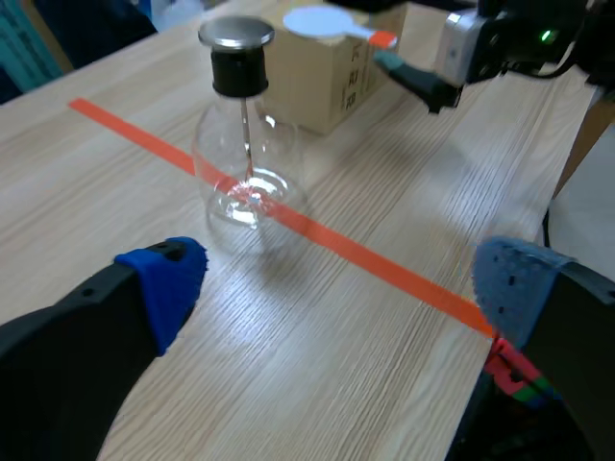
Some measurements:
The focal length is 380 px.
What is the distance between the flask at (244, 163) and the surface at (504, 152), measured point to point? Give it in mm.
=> It's about 287 millimetres.
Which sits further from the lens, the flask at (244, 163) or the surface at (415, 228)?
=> The surface at (415, 228) is farther.
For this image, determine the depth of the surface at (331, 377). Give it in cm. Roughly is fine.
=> Close to 26 centimetres.
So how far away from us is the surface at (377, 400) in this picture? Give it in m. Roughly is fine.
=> Depth: 0.25 metres.
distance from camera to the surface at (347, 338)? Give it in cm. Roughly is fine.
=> 27 centimetres or so.
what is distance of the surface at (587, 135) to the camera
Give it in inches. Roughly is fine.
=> 31 inches or so.
